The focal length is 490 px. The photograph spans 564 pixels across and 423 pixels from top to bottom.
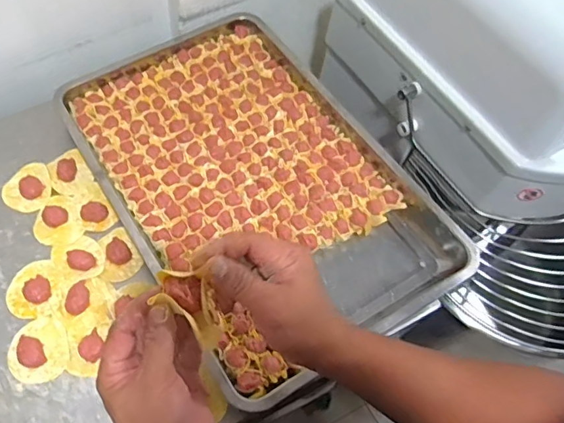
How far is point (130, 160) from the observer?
2.399 feet

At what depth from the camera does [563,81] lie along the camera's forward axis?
69.5cm

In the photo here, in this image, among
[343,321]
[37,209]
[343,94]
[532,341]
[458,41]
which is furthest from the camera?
[343,94]

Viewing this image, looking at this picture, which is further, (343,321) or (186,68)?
(186,68)

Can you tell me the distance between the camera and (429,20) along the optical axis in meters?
0.819

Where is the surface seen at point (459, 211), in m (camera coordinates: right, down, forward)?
(0.294, 0.003, 0.884)

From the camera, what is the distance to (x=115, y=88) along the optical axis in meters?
0.798

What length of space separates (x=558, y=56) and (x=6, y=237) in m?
0.787

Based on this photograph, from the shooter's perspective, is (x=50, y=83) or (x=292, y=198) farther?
(x=50, y=83)

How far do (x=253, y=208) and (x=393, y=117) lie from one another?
1.217ft

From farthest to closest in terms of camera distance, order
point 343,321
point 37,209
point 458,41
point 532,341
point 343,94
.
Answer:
point 343,94
point 532,341
point 458,41
point 37,209
point 343,321

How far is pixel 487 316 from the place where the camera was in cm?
89.7

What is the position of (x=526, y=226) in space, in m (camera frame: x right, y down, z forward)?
(0.391, 0.026, 0.865)

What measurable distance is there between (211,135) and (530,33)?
17.83 inches

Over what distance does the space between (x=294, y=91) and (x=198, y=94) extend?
6.27 inches

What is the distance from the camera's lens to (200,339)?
37.7 centimetres

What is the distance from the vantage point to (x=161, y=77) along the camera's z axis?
82.3 cm

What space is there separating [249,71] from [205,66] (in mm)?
76

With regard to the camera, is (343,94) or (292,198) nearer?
(292,198)

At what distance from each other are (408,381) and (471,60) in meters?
0.564

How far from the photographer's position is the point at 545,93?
2.354 feet

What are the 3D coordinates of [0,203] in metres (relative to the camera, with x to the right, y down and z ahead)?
(-0.431, -0.012, 0.700)

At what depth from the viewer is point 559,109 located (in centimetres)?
71.7
